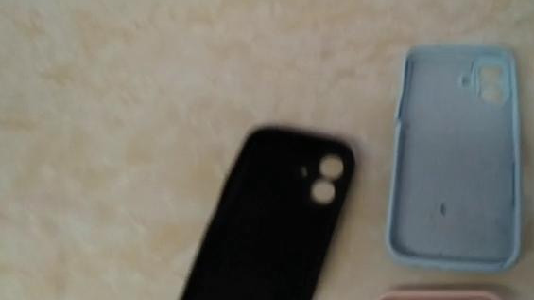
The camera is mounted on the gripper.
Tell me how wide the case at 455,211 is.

76 millimetres

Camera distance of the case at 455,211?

271 millimetres

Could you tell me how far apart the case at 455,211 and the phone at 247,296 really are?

132 millimetres

